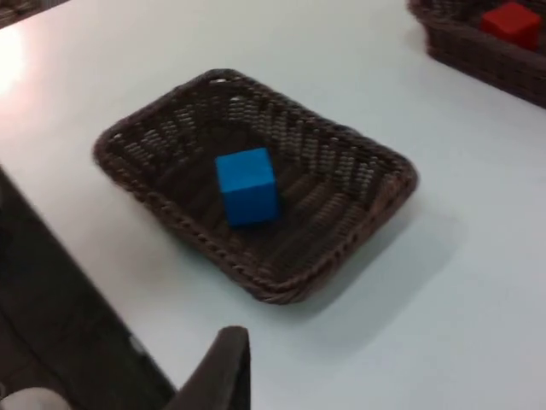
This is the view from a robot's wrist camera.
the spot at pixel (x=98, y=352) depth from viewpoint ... 128.1 cm
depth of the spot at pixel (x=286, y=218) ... 51.1 cm
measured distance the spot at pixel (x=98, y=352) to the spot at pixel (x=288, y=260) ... 96.0 cm
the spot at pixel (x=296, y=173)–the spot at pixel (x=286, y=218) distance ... 6.3 cm
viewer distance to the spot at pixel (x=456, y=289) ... 45.3 cm
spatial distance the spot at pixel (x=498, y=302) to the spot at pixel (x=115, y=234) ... 36.3 cm
